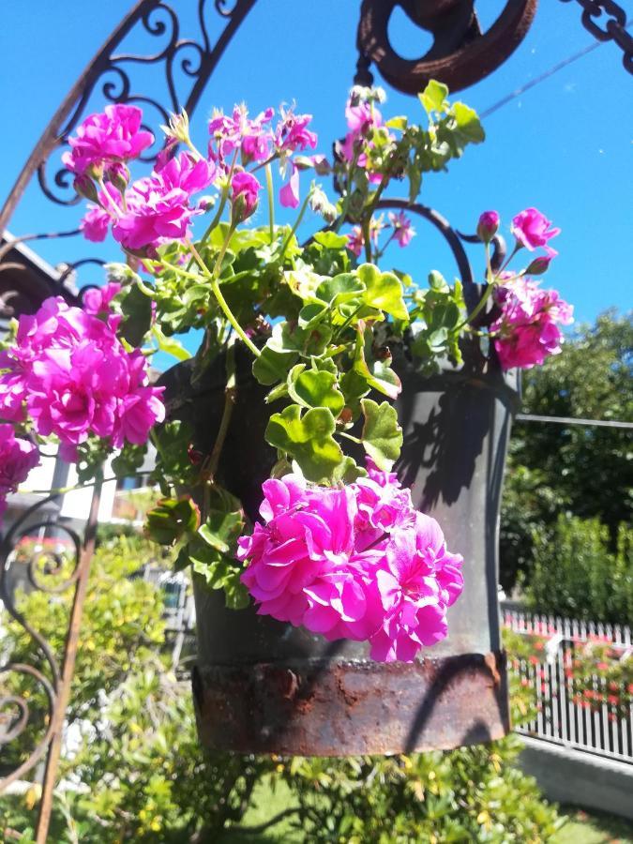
**Question:** In the real world, how wide is the green leaf at (307, 440)? Report lengths in cm. A rough figure will do.
**Answer:** about 5 centimetres

**Question:** Looking at the rusty metal bucket, how wide is it? Report lengths in cm. A rough figure will do.
**Answer:** about 23 centimetres

**Question:** Determine the physical width of the flower bud at (244, 196). Report lengths in cm. A rough figure will do.
**Answer:** about 2 centimetres

